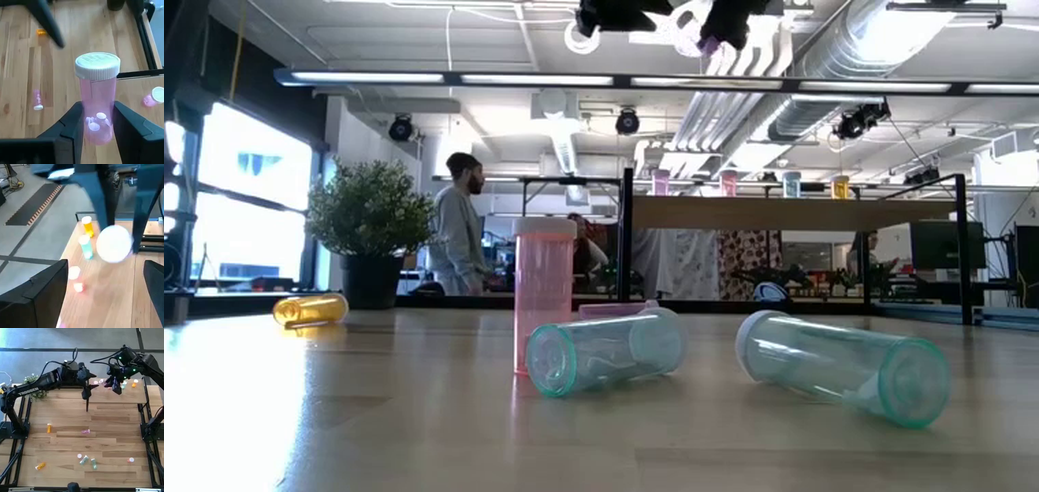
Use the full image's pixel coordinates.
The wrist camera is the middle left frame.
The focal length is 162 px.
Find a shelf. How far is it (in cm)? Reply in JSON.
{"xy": [103, 297], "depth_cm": 33.1}
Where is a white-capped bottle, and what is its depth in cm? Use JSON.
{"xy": [112, 244], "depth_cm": 13.5}
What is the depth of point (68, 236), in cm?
216.1
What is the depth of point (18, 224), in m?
2.618
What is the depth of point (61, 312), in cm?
32.3
